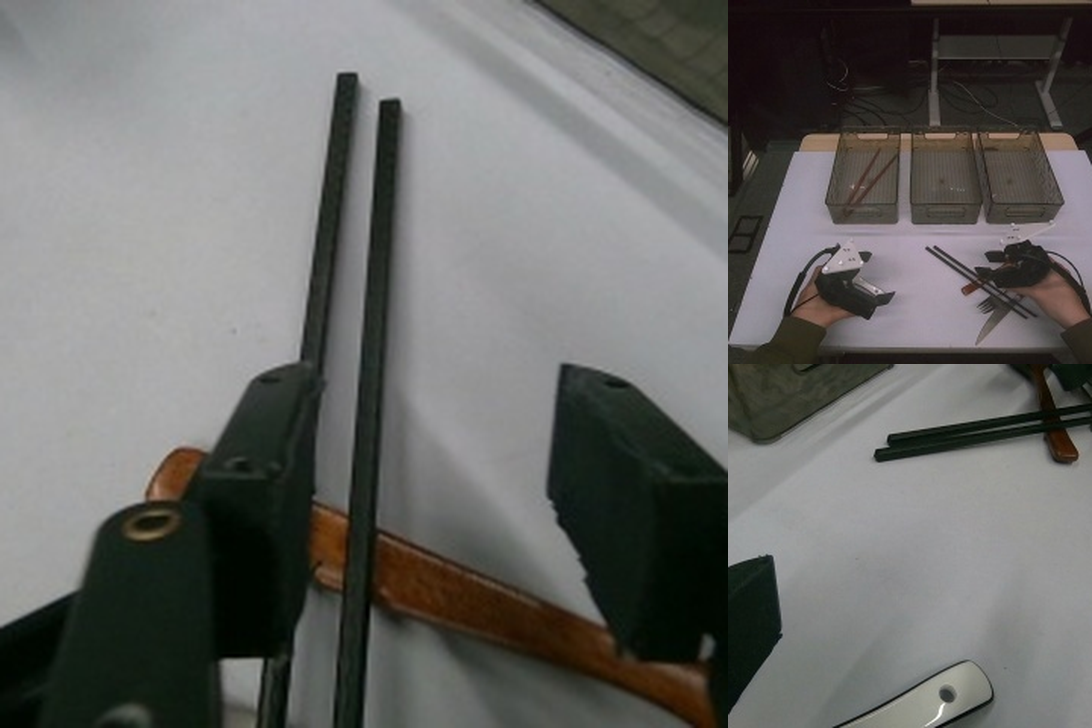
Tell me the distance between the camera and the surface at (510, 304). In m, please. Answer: About 0.152 meters
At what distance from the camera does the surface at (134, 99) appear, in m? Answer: About 0.201 meters
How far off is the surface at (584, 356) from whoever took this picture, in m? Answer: About 0.144 meters
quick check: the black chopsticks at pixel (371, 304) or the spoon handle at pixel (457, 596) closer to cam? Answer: The spoon handle
